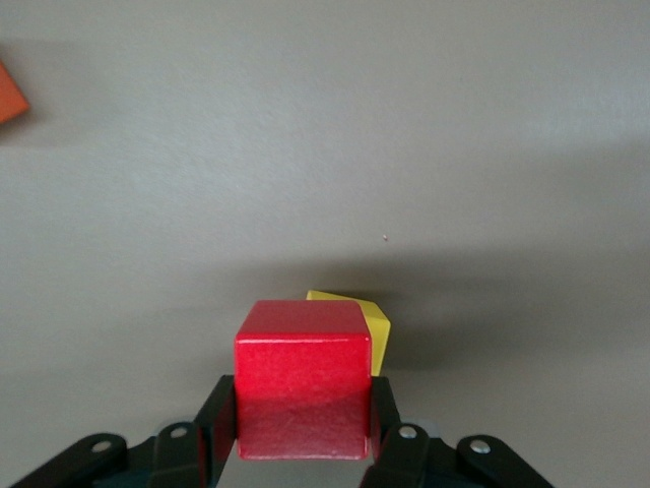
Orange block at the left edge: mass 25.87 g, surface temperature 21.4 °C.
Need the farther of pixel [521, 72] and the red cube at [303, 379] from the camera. pixel [521, 72]
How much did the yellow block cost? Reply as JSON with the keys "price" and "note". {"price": null, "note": "The price can't be told from the photo."}
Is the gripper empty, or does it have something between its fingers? The gripper has a red block between its fingers.
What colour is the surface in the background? The surface is grey.
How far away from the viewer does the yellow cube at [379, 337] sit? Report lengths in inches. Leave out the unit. 9.0
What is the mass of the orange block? The orange block has a mass of 25.87 g.
